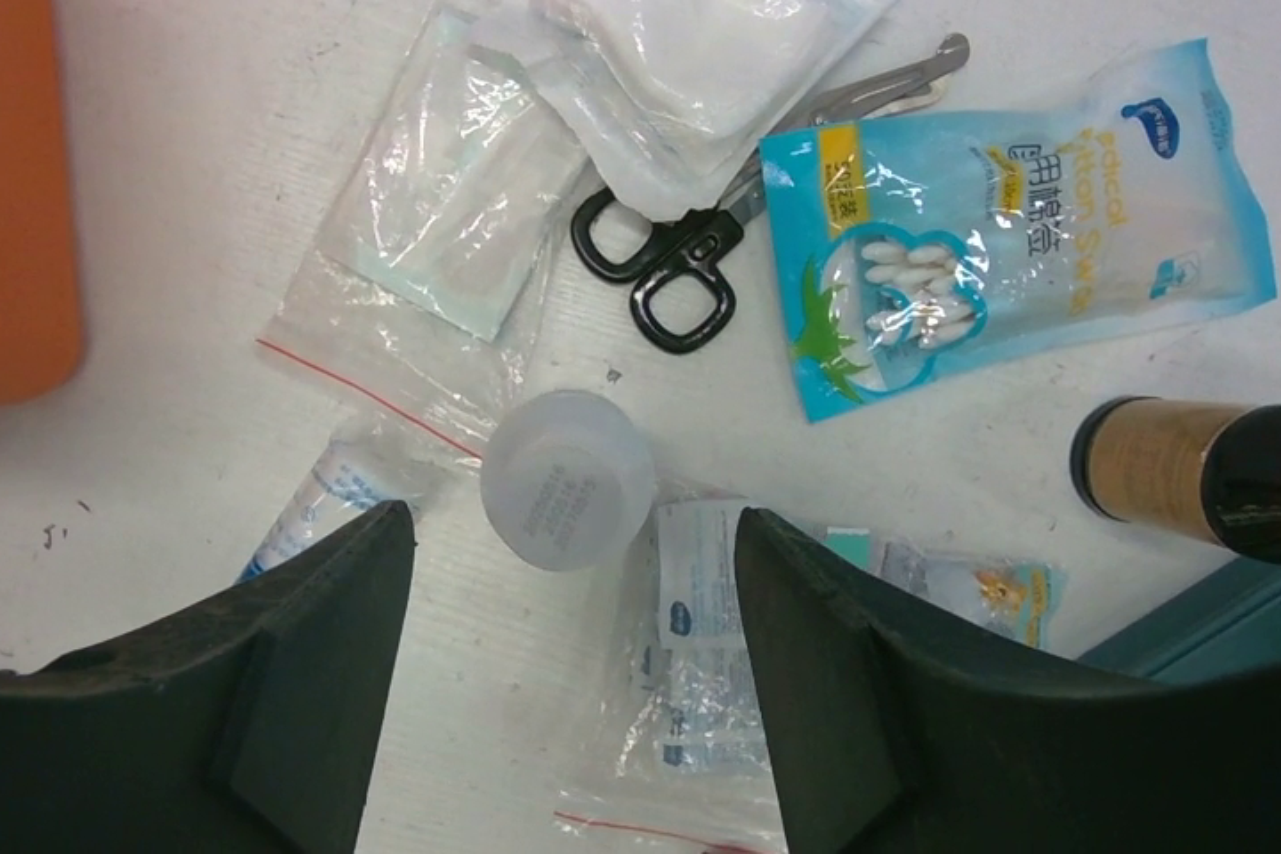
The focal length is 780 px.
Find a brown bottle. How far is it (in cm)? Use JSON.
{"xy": [1203, 470], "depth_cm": 21.5}
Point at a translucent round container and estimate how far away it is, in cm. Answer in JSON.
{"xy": [568, 467], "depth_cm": 16.7}
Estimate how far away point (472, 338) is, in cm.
25.9
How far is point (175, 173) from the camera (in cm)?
25.4
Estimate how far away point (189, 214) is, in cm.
25.6
